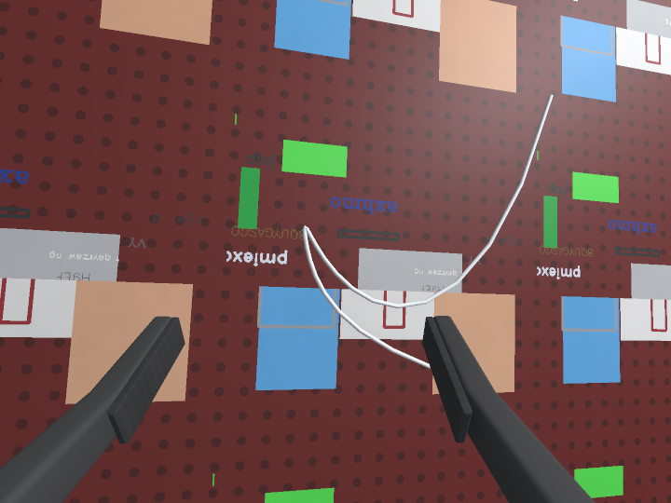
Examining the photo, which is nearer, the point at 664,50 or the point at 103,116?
the point at 103,116

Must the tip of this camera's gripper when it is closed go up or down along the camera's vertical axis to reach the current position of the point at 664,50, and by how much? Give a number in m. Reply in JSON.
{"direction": "up", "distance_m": 0.209}

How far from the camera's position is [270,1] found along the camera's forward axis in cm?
24.7

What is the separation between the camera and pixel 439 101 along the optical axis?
10.56 inches

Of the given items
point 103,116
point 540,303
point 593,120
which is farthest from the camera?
point 593,120

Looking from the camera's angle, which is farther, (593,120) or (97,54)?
(593,120)

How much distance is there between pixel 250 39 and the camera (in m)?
0.243

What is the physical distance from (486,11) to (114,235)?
330 millimetres

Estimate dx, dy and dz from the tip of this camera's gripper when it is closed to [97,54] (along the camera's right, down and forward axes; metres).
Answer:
(-0.145, -0.153, 0.113)

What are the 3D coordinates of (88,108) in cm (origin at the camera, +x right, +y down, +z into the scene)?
(-15.9, -9.2, 22.1)

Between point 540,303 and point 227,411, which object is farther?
point 540,303

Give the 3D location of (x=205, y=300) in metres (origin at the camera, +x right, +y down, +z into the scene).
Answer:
(-0.086, 0.032, 0.227)

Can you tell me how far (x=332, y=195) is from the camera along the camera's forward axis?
9.75 inches

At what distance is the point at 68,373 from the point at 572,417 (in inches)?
14.28

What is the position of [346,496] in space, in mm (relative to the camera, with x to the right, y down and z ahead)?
(7, 169, 237)

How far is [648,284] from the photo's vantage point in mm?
296

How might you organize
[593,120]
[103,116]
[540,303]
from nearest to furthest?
[103,116] → [540,303] → [593,120]

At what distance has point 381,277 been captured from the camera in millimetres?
251

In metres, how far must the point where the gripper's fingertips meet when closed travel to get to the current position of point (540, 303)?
0.240

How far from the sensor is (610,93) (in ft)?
0.984

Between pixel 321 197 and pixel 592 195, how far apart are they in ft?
0.760

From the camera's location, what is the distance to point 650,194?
302 millimetres

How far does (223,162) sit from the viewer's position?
23.4 centimetres

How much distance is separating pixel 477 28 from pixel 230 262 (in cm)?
26.9

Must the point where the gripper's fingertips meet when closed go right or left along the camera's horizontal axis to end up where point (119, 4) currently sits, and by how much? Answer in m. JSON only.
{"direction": "left", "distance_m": 0.133}

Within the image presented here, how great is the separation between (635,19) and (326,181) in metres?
0.325

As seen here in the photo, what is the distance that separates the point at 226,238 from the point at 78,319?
10.1cm
